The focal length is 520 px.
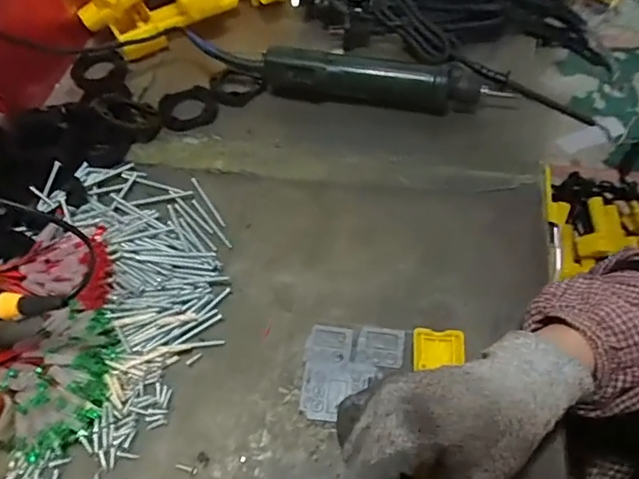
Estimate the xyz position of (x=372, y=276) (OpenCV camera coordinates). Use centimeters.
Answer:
(4.2, 2.9, 40.8)

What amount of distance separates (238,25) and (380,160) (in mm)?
267

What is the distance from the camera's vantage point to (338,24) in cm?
55.8

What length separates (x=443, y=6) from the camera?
58.2cm

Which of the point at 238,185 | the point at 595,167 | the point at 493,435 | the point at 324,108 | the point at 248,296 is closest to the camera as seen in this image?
the point at 493,435

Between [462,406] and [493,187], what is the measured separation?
237 millimetres

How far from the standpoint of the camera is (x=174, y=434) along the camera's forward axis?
0.353 meters

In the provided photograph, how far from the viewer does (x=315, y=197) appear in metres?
0.457

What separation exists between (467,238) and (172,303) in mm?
240

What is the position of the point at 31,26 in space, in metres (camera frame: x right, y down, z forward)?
(-0.325, -0.240, 0.582)

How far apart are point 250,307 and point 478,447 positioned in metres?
0.203

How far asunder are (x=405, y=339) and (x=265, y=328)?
0.348 ft

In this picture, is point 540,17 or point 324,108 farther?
point 540,17

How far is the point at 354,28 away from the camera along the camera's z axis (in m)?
0.555

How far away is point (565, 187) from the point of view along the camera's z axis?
1231 mm

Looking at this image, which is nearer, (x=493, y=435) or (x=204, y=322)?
(x=493, y=435)

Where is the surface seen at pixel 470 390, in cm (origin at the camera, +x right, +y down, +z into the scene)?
(8.2, 8.2, 28.0)

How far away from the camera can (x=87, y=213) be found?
439 millimetres

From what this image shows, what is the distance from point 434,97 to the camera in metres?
0.499

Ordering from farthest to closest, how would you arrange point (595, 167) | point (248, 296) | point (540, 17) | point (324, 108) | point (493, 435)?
1. point (595, 167)
2. point (540, 17)
3. point (324, 108)
4. point (248, 296)
5. point (493, 435)

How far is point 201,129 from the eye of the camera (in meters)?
0.511

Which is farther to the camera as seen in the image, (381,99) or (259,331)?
(381,99)

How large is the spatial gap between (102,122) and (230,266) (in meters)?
0.197
